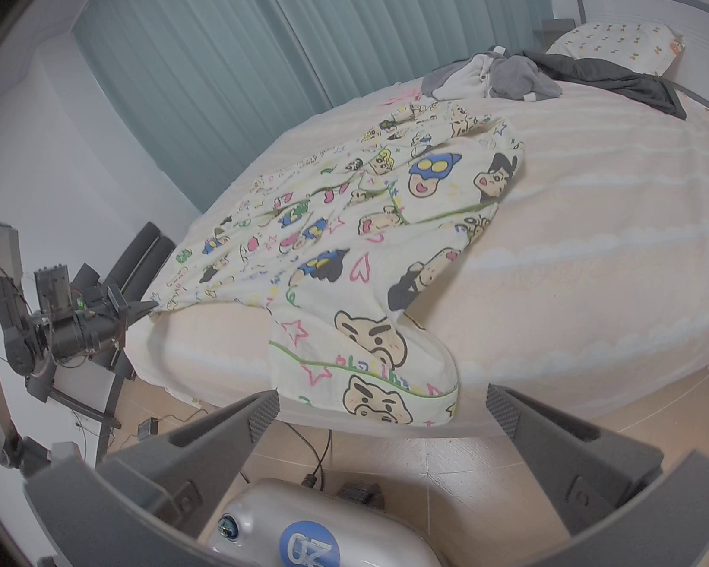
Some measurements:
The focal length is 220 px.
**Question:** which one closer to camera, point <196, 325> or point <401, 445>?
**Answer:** point <196, 325>

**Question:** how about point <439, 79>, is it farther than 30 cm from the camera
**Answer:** Yes

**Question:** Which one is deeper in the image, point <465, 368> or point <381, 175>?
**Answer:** point <381, 175>

